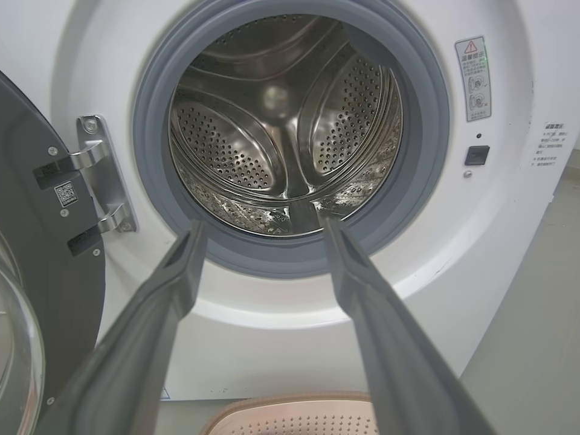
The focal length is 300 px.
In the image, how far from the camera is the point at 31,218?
0.774 ft

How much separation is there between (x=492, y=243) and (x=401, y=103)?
0.690 feet

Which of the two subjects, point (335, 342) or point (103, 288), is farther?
point (335, 342)

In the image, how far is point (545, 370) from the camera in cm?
62.8

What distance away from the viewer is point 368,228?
406 millimetres

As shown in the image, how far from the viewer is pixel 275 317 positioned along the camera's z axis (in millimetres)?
453

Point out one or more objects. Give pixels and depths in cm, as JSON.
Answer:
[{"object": "drum", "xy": [284, 120], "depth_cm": 69.2}]

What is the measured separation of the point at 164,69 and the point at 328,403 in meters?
0.49

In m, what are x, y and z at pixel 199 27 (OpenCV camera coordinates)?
(-0.081, -0.171, 0.255)

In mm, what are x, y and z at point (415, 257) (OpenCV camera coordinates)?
(171, 54, 419)

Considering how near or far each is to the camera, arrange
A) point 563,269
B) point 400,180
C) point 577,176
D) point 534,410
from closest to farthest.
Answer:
1. point 400,180
2. point 534,410
3. point 563,269
4. point 577,176

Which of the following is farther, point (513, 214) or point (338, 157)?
point (338, 157)

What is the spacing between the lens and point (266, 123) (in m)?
0.69

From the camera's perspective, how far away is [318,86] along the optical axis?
2.191ft

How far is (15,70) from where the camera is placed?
0.790 feet

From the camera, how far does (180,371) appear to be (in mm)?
498

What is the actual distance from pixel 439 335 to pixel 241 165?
0.55 meters

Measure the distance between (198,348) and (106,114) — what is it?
36.3 centimetres
